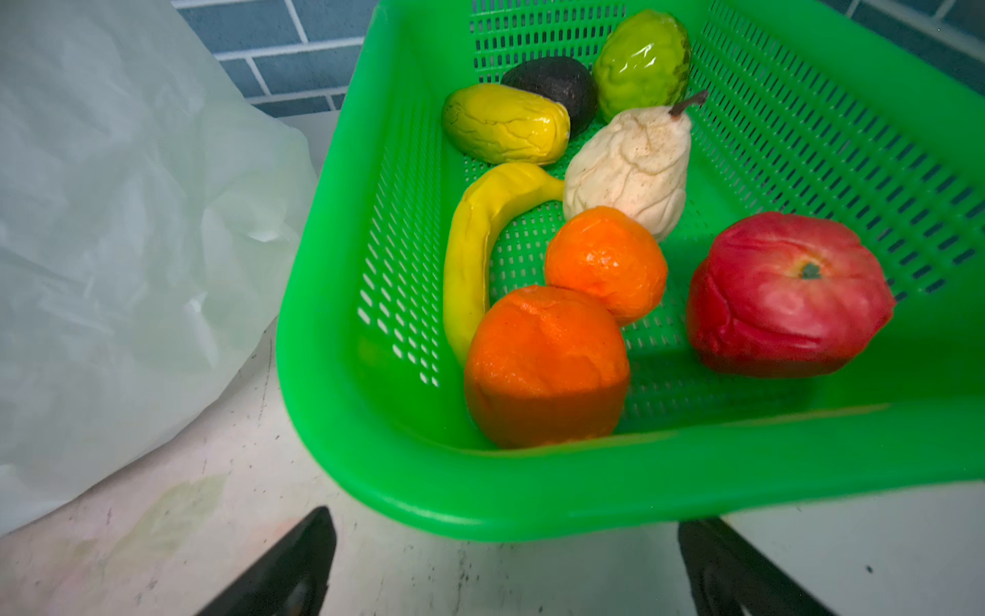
### If the hand keeps moving straight where it points, how far until the fingertips are level with the red fruit at pixel (791, 302), in centimeters? A rough figure will do. Format: JSON
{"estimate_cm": 6}

### Give the distance from the end effector fingertips to the green basket at pixel (836, 131). (in centimeters) A rough figure will do. Format: JSON
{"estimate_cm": 25}

### tool tip to the yellow banana at pixel (514, 187), distance please
(in centimeters) A rough figure will do. Format: JSON
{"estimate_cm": 18}

### What depth would a depth sensor at the camera report for the dark oval fruit at pixel (555, 78), in centimeters? A rough figure will do. Format: JSON
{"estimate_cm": 26}

### Tell me the horizontal and vertical moves to align the end effector with the dark oval fruit at pixel (555, 78). (in centimeters) A rough figure will do. Format: JSON Positive means right and down.
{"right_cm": 5, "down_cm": -12}

### vertical gripper-frame offset to the green round fruit at pixel (641, 69), in centimeters? A rough figure will do. Format: JSON Count down as positive.
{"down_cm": -13}

